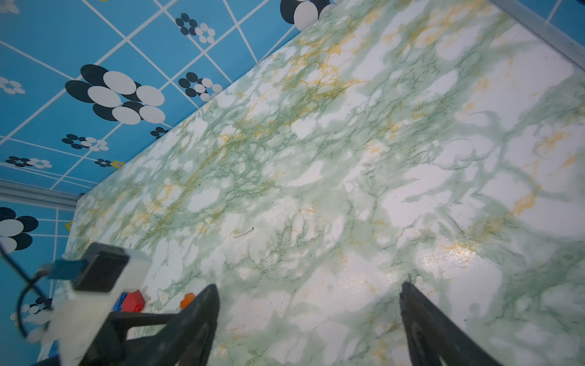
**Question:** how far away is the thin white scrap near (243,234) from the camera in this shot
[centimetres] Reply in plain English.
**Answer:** It's roughly 33.0 centimetres from the lens.

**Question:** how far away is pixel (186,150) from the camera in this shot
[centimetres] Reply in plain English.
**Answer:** It's roughly 46.7 centimetres from the lens.

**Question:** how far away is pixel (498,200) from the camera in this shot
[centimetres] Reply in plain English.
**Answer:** It's roughly 21.6 centimetres from the lens.

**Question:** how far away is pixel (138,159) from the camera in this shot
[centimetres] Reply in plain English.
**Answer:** It's roughly 54.5 centimetres from the lens.

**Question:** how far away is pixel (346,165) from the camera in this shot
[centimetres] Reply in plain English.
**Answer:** It's roughly 29.9 centimetres from the lens.

